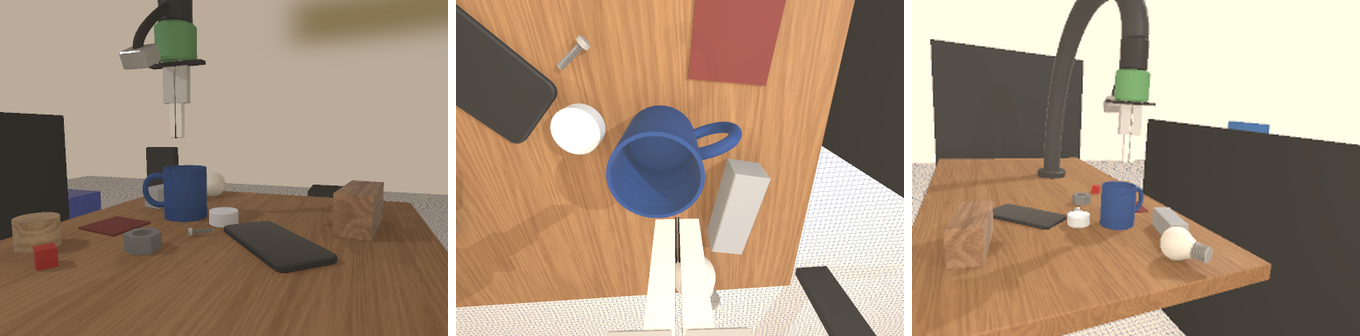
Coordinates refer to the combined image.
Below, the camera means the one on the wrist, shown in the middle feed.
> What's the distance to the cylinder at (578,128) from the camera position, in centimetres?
around 21.0 cm
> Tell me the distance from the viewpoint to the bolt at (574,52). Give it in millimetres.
around 194 mm
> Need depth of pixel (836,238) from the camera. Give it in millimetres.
around 1239 mm
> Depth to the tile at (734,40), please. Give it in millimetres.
around 198 mm
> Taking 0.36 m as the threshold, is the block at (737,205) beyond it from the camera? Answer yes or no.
no
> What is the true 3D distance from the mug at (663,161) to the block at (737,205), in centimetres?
around 8.7 cm
